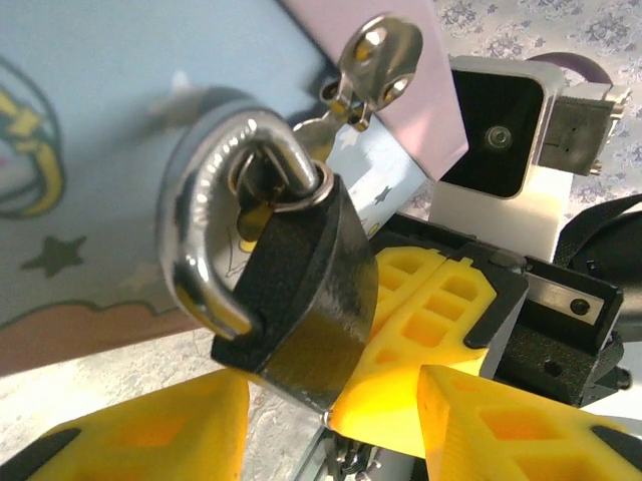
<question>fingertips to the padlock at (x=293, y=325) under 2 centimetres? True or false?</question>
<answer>false</answer>
